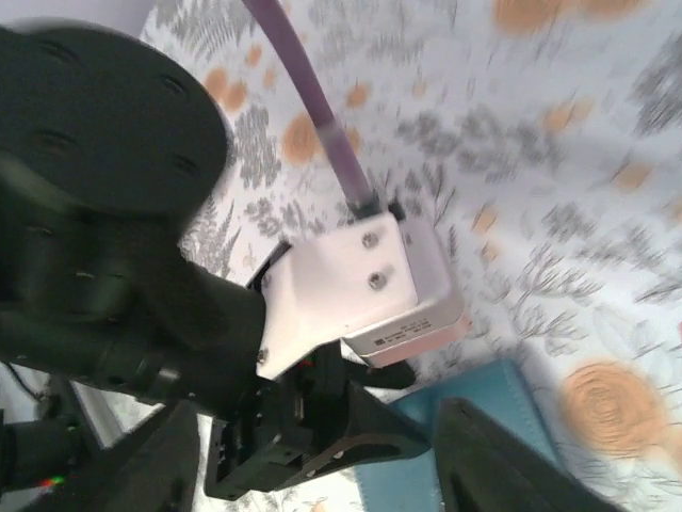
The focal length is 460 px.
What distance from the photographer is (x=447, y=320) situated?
15.2cm

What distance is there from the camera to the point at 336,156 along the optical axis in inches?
6.33

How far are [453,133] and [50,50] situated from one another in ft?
0.721

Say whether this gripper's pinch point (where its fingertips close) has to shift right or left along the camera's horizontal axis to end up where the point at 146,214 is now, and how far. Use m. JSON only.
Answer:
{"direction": "left", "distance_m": 0.039}

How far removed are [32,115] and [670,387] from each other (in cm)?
23.9

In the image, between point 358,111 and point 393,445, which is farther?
point 358,111

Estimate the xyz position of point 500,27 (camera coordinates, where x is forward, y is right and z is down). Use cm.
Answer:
(26.9, 9.1, -13.1)

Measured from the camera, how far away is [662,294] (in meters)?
0.202

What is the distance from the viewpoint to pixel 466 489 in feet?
0.241

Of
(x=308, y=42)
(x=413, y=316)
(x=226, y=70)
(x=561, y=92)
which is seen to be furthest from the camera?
(x=226, y=70)

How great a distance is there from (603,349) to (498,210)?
0.276ft

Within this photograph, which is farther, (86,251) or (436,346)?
(436,346)

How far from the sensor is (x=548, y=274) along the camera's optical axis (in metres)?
0.230

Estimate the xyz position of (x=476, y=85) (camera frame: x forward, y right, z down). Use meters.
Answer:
(0.271, 0.079, -0.099)

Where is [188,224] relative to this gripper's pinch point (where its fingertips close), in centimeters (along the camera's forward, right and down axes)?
(1.6, -3.4, -4.3)

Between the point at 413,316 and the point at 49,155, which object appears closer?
the point at 49,155

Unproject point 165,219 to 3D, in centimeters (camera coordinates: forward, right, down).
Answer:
(10.3, -4.0, -0.8)

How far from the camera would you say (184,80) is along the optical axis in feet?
0.396

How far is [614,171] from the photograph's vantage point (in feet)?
0.725

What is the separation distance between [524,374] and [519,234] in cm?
7.1

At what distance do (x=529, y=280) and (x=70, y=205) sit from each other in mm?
209

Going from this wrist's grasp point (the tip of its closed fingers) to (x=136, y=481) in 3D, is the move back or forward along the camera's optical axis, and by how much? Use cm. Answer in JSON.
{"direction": "back", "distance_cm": 3.5}

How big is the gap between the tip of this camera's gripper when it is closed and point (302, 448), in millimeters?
72

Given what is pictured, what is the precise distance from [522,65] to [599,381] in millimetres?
168

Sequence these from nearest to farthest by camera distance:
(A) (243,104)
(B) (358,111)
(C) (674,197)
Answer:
1. (C) (674,197)
2. (B) (358,111)
3. (A) (243,104)

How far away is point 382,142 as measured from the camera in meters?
0.304

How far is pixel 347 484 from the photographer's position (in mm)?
274
